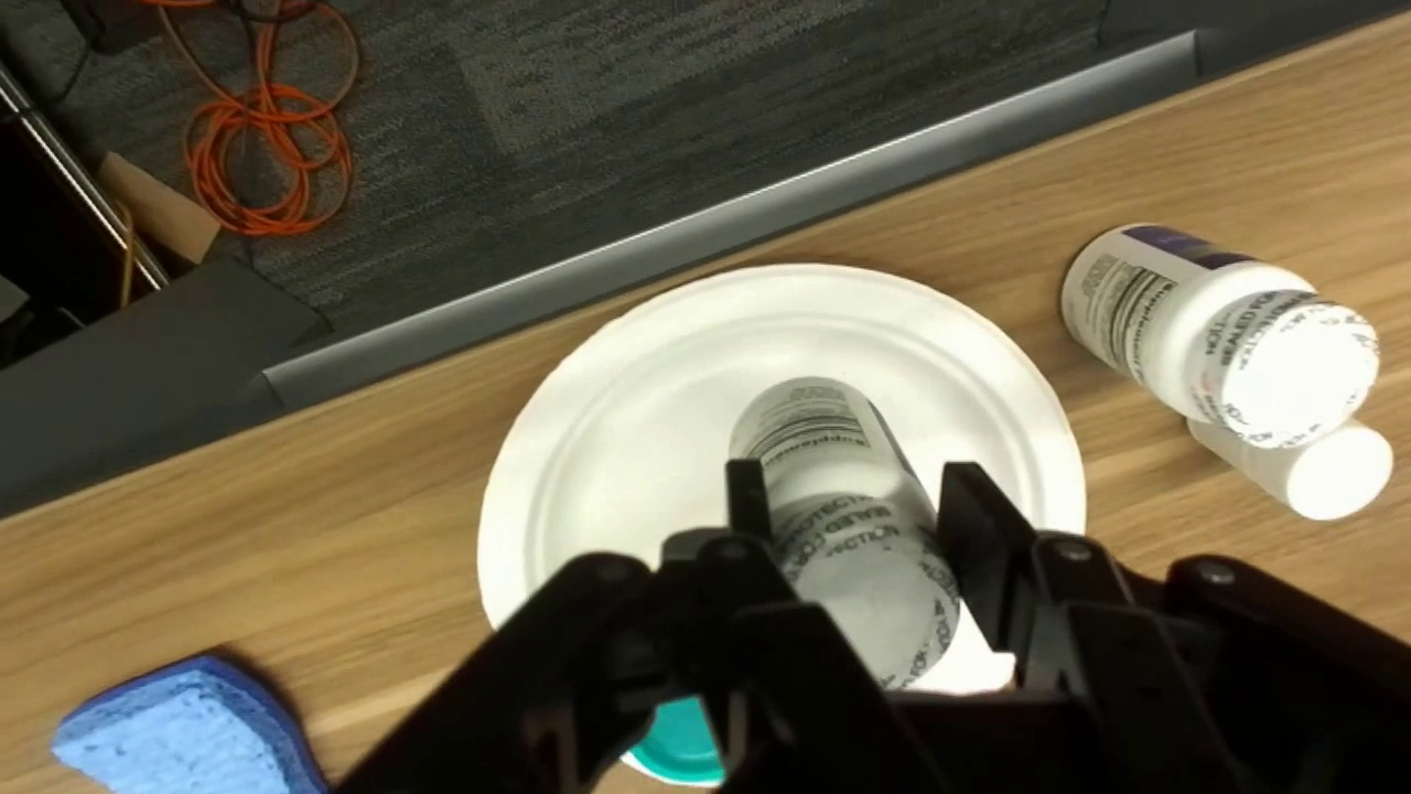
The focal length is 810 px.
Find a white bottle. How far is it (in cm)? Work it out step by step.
Position in the image: (1197, 318)
Opposite edges: (1075, 262), (1359, 404)
Size in pixels = √((1359 − 1075)² + (404 − 262)²) = 318 px
Actual size ≈ 8.9 cm
Depth = focal length × actual size ÷ size in pixels = 810 × 8.9 ÷ 318 = 22.7 cm
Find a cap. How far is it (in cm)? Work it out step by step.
Position in the image: (1295, 360)
Opposite edges: (1290, 290), (1290, 446)
Size in pixels = 446 − 290 = 156 px
Actual size ≈ 4.1 cm
Depth = focal length × actual size ÷ size in pixels = 810 × 4.1 ÷ 156 = 21.3 cm
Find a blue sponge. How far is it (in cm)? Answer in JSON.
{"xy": [183, 731], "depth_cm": 29.8}
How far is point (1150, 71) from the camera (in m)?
1.036
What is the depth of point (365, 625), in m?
0.314
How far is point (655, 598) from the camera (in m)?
0.120
